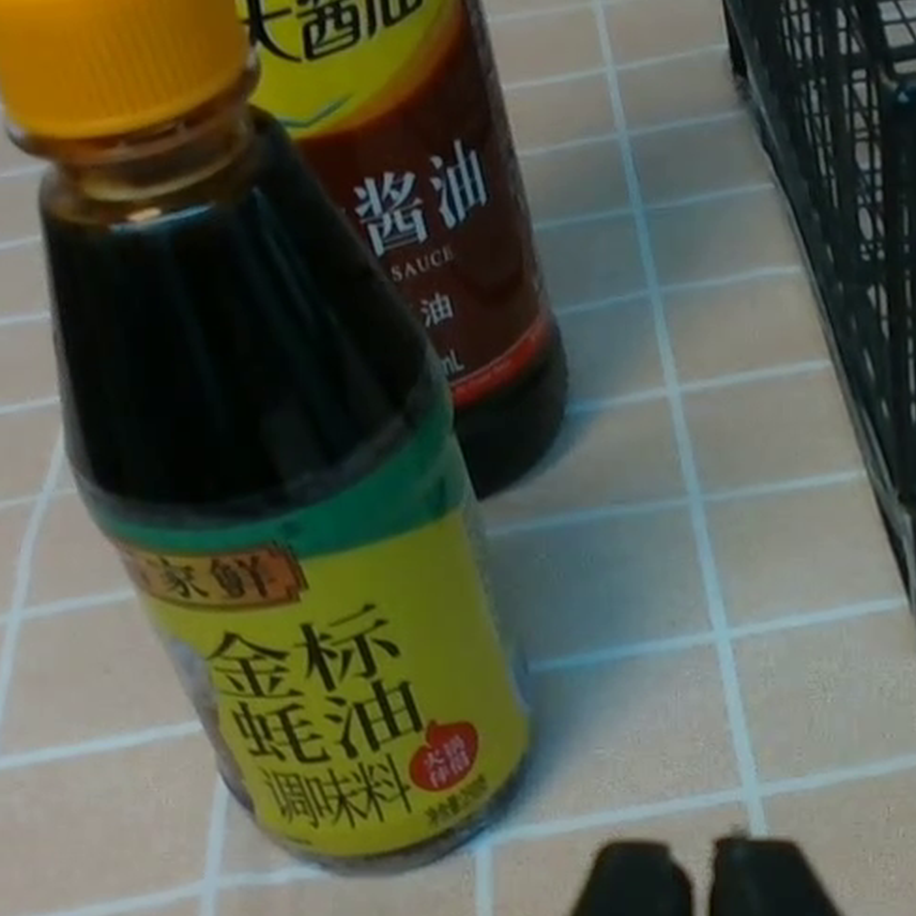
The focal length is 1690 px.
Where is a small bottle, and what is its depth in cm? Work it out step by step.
Pixel: (261, 487)
Endpoints: (60, 384), (403, 302)
Size in pixels = √((403 - 60)² + (384 - 302)²) = 353 px
Physical size ≈ 4.8 cm
Distance = focal length × physical size / size in pixels = 1690 × 4.8 / 353 = 23.0 cm
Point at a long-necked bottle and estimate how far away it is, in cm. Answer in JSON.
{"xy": [393, 128], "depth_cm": 30.2}
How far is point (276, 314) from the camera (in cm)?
22.5
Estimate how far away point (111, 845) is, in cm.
30.8
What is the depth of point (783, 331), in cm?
40.2
